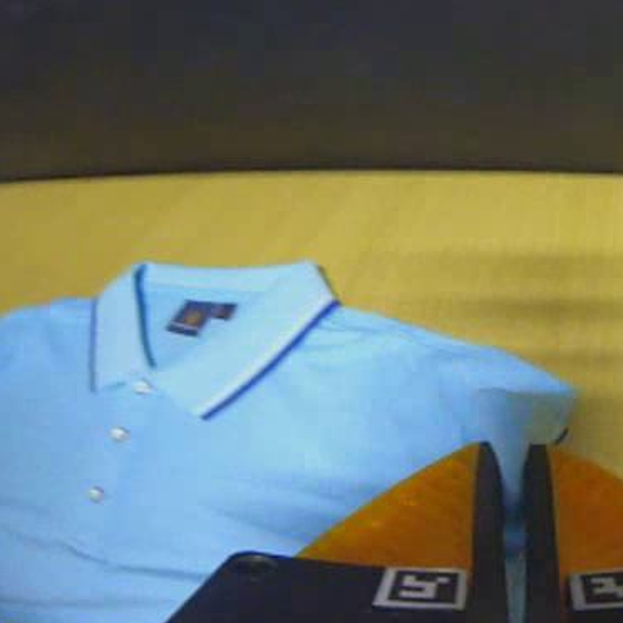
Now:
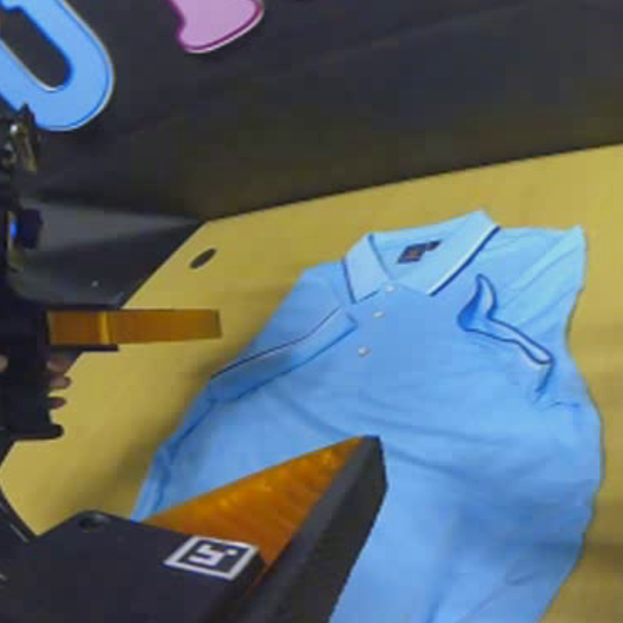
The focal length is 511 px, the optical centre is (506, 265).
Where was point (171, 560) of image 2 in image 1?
on the gripper
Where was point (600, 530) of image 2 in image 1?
out of view
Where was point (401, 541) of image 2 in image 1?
out of view
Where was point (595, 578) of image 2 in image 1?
out of view
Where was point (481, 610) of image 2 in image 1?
out of view
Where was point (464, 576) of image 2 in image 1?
out of view
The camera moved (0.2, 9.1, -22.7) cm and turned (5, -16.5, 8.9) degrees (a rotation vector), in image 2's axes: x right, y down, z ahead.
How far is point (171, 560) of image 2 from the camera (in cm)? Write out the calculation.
Same point in image 1: it moves with the camera, so can't triangulate
Estimated depth ≈ 5.9 cm
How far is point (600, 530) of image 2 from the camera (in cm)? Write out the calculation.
Same point in image 1: out of view, so can't triangulate
Estimated depth ≈ 24.0 cm
